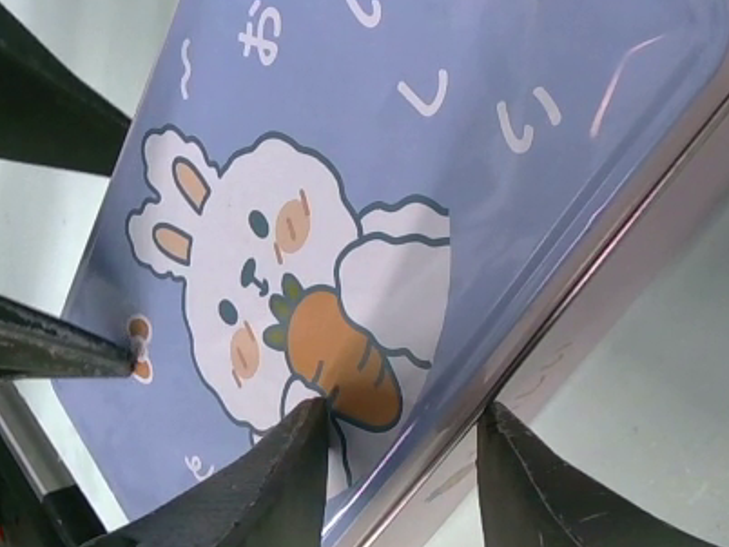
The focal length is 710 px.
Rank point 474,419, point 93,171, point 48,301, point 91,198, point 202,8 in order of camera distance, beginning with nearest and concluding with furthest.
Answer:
point 474,419 < point 202,8 < point 93,171 < point 91,198 < point 48,301

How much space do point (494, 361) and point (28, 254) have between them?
1.078ft

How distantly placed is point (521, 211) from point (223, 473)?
63mm

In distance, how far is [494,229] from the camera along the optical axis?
0.12m

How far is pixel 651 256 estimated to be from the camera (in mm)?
154

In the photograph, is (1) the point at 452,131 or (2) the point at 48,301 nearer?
(1) the point at 452,131

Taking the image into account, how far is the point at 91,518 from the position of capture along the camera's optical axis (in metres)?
0.37

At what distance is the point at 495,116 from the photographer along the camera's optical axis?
12.1cm

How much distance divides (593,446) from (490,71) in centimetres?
9.5

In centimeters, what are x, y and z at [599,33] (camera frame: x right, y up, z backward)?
(3.6, 3.7, -11.0)

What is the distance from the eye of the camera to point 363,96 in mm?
140

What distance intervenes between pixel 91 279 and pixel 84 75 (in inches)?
5.82

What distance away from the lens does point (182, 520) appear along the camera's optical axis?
8.4 cm

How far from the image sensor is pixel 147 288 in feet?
0.63

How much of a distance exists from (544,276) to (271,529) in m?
0.06

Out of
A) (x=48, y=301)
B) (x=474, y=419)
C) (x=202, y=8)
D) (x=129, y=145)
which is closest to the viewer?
(x=474, y=419)

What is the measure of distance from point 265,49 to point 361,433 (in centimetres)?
8.4

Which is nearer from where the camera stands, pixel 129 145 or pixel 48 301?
pixel 129 145

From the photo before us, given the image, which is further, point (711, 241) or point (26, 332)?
point (26, 332)

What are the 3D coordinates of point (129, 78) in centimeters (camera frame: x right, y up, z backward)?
(-9.3, 7.7, -29.6)

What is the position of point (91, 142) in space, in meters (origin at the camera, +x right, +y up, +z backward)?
(-0.081, 0.039, -0.221)

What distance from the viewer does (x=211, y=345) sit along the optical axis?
175 millimetres

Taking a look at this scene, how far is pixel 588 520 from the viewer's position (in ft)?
0.27
